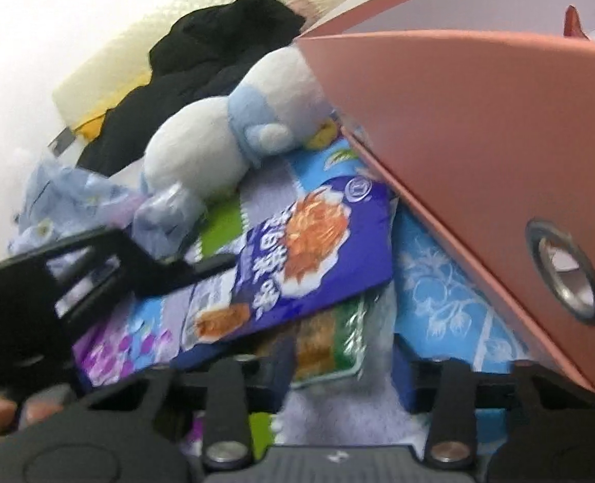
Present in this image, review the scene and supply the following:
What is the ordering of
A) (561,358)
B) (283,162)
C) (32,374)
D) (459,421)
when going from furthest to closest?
1. (283,162)
2. (32,374)
3. (561,358)
4. (459,421)

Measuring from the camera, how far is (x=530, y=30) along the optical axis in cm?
27.1

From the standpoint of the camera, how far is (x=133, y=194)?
425mm

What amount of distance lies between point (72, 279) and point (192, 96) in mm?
595

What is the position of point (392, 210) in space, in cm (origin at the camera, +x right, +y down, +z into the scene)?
(5.4, -1.8, 21.2)

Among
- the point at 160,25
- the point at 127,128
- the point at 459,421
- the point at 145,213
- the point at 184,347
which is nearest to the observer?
the point at 459,421

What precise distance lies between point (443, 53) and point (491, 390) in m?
0.075

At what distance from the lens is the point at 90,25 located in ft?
4.872

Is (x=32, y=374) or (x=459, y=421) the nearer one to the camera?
(x=459, y=421)

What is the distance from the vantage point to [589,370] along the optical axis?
0.222 feet

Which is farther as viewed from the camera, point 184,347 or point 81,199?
point 81,199

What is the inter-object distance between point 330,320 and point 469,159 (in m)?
0.118

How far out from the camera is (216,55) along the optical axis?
0.763 metres

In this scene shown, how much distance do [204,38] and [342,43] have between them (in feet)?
2.556

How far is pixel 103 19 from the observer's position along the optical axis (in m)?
1.492

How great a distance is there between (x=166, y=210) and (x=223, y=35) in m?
0.603

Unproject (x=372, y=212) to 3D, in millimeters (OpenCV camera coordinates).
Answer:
(42, -17, 214)

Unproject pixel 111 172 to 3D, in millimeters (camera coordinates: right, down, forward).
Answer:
(-370, -136, 680)

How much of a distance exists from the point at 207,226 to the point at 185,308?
10.7cm

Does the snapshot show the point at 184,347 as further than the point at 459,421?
Yes

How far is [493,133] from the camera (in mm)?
63

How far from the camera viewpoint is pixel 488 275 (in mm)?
122

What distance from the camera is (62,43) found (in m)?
1.486
